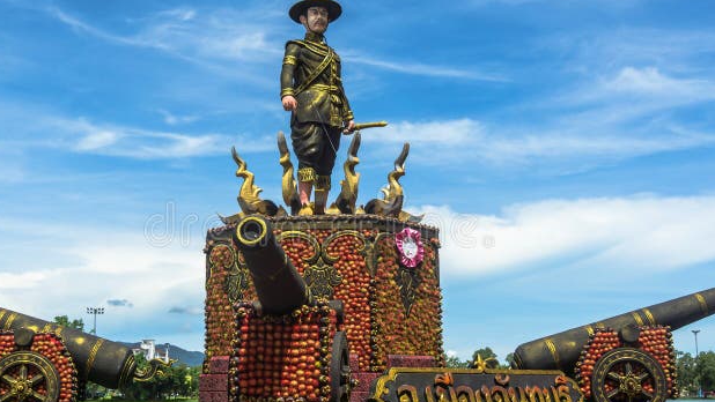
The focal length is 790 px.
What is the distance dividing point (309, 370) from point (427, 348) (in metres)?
8.28

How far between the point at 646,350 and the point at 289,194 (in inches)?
341

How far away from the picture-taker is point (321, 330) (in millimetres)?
11000

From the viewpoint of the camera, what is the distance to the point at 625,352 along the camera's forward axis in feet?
51.6

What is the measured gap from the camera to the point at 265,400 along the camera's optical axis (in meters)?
10.9

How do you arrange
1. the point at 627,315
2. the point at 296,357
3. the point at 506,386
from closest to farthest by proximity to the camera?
the point at 296,357
the point at 506,386
the point at 627,315

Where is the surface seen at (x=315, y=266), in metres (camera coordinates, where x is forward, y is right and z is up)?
(17.95, -0.96, -1.49)

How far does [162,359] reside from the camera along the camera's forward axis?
1623 cm

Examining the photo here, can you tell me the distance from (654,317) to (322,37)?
998 cm

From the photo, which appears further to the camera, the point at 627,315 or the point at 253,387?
the point at 627,315

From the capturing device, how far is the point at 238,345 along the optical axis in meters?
11.2

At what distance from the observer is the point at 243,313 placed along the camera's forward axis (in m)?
11.2

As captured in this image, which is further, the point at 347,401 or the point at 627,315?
the point at 627,315

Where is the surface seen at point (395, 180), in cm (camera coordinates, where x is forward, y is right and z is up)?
(1937, 91, 49)

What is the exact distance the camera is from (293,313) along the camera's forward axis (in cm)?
1108

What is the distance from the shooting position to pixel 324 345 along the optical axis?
10952mm

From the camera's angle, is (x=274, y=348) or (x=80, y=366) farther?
(x=80, y=366)

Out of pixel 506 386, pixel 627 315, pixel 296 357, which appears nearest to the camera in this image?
pixel 296 357

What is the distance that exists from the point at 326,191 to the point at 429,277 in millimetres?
3261

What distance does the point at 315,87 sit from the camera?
19.3 meters

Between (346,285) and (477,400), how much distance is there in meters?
5.05

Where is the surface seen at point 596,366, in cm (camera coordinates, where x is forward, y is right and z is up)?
(1586, 472, -329)

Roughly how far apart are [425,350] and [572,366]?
11.3 ft
